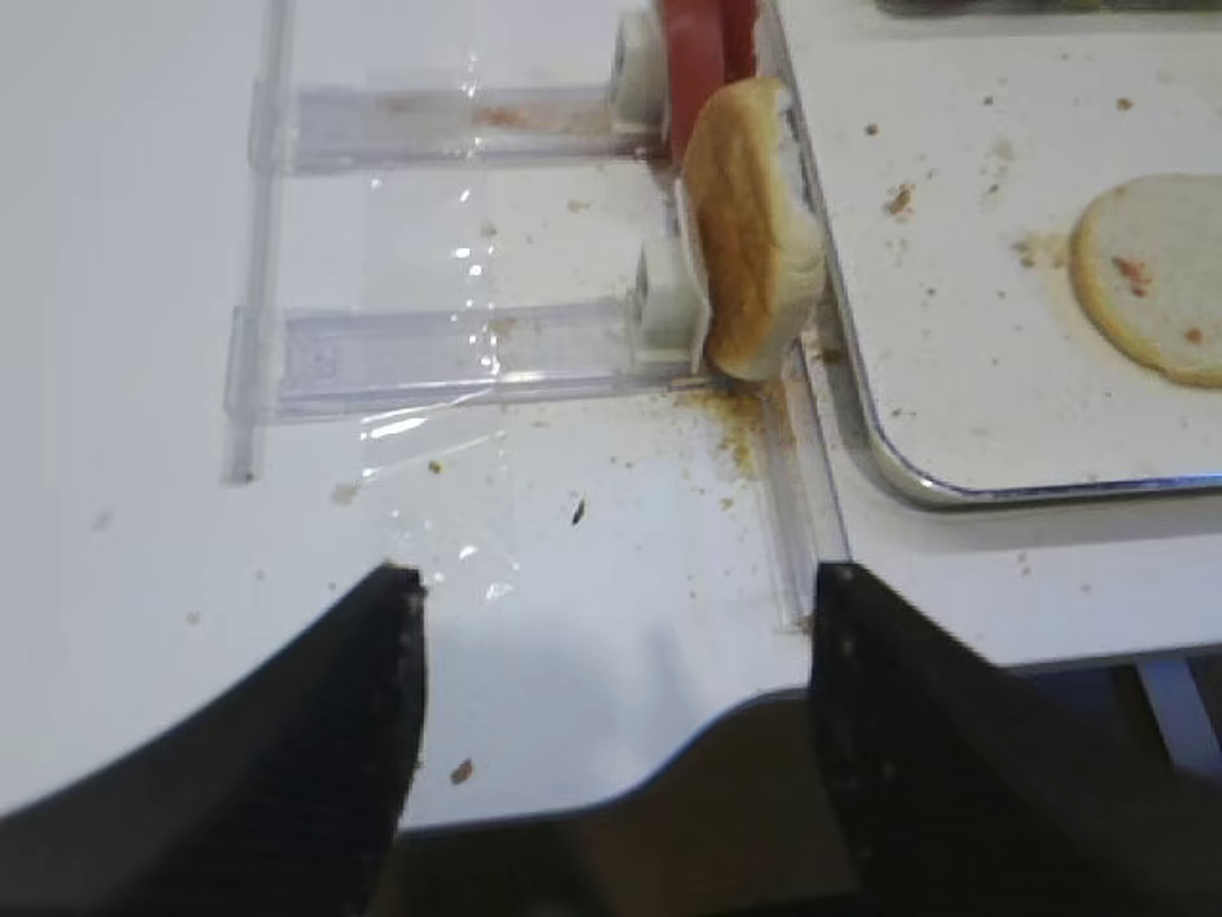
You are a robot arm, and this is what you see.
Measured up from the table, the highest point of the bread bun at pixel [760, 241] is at 3.4 in.
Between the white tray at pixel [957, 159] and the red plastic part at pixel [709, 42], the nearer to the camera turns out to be the red plastic part.
